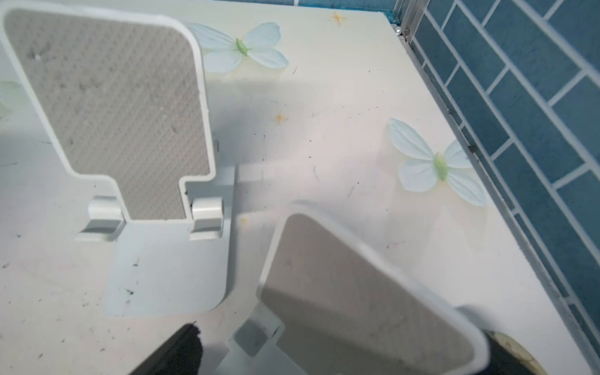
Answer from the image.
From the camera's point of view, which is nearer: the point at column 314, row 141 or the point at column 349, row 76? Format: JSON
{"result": "point at column 314, row 141"}
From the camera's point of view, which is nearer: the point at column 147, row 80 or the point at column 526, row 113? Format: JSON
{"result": "point at column 147, row 80"}
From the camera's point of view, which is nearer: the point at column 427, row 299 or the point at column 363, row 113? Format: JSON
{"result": "point at column 427, row 299"}
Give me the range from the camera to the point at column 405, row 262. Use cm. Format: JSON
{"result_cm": 19.2}
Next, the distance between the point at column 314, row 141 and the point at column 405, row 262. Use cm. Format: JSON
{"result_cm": 12.4}
